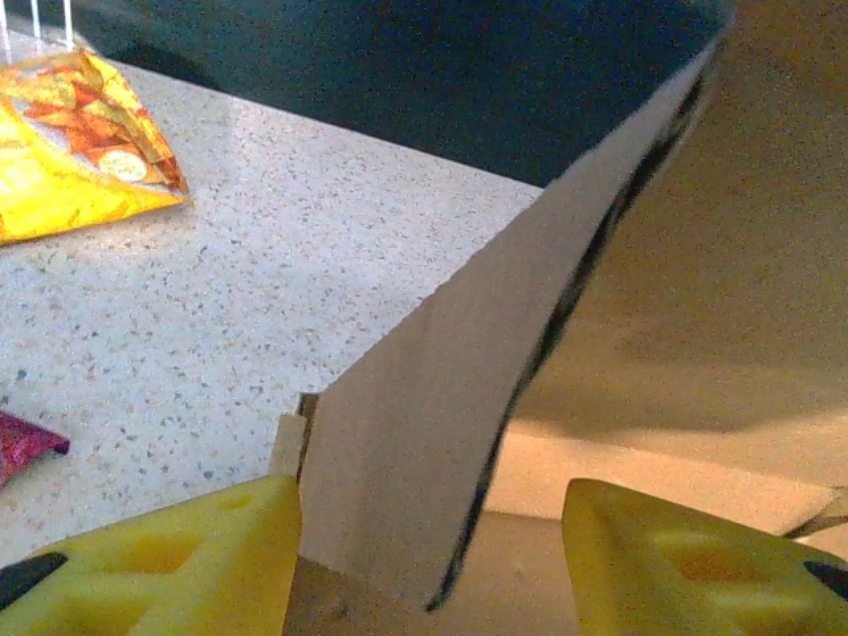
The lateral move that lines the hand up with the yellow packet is seventeen centimetres to the left.
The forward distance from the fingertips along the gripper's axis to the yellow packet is eighteen centimetres.
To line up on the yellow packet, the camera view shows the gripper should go up.
